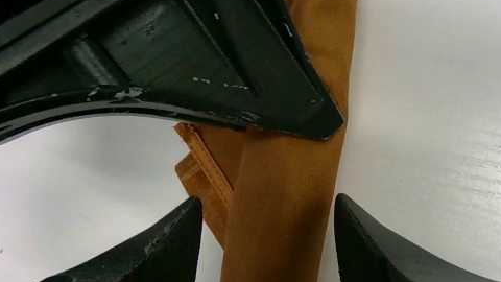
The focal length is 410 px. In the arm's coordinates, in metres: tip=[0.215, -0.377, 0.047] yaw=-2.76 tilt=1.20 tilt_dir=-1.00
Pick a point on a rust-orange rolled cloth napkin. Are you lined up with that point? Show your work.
Rust-orange rolled cloth napkin: pixel (279, 255)
Going straight down, the gripper lands at: (267, 205)
Offset right in the image ≈ 0.002 m
Offset up in the image ≈ -0.017 m
Image right, in the arm's axes = (cos(yaw), sin(yaw)) = (cos(-2.76), sin(-2.76)) = (-0.928, -0.372)
Image up, in the arm's axes = (-sin(yaw), cos(yaw)) = (0.372, -0.928)
Move = offset right * image right + offset up * image up = 0.002 * (-0.928, -0.372) + (-0.017) * (0.372, -0.928) = (-0.008, 0.015) m
Target = tip + move = (0.215, -0.377) + (-0.008, 0.015) = (0.207, -0.362) m
Length of the move = sqrt((-0.008)^2 + 0.015^2) = 0.017 m
Lined up (within 0.02 m)? 0.017 < 0.02, so yes
